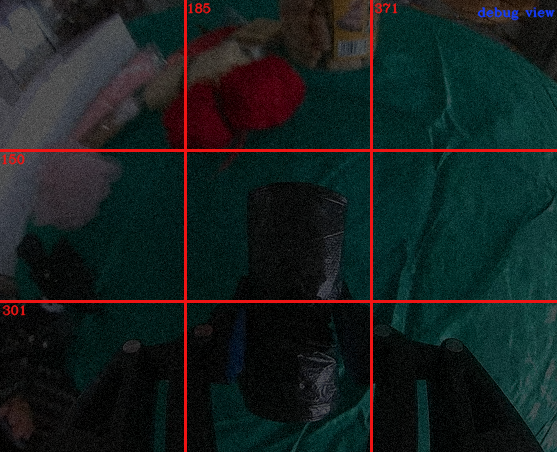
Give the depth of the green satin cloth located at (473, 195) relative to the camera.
About 15.2 cm

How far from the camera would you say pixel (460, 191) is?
About 15.5 cm

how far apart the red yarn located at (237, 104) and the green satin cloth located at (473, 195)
About 19.8 cm

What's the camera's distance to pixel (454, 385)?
About 4.6 cm

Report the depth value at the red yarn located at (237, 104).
About 16.3 cm

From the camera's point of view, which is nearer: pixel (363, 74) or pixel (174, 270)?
Pixel (174, 270)

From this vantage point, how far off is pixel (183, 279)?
About 16.7 cm

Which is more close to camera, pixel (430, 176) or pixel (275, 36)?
Pixel (430, 176)

